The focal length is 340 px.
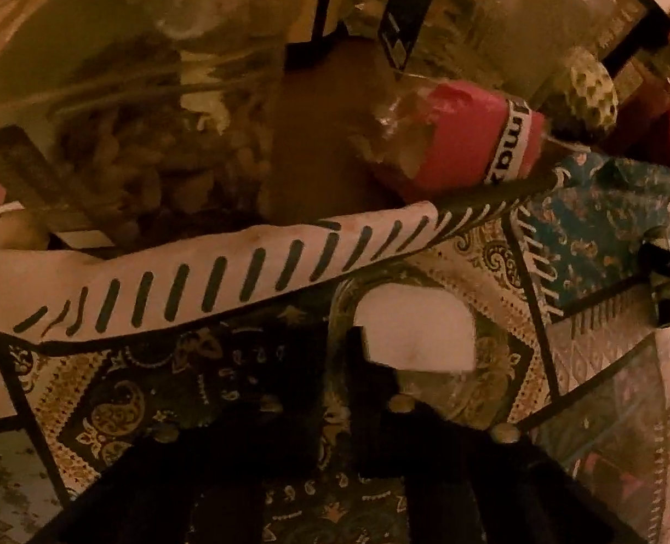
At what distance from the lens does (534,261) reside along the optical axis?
0.153 metres

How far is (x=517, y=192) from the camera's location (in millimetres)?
118

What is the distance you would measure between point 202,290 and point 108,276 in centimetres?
2.8

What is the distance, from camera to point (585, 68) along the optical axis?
152 millimetres

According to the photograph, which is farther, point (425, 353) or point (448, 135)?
point (425, 353)

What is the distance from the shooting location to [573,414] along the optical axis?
12.7 cm

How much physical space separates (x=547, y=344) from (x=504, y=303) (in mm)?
33

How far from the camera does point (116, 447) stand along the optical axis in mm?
93

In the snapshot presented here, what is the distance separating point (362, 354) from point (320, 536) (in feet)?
0.243

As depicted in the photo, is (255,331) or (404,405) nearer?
(404,405)

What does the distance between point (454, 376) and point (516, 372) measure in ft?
0.108

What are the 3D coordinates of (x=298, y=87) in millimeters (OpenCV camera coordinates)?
(-20, -101, 164)

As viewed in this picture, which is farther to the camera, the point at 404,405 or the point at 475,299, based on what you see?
the point at 475,299

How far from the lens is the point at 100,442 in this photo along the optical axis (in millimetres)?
92

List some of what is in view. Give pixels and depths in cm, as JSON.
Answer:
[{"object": "patterned tabletop", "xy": [144, 394], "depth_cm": 10.3}]

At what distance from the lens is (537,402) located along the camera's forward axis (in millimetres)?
127

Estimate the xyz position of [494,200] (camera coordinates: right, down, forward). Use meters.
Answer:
(0.060, -0.026, 0.114)

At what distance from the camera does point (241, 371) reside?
113 millimetres
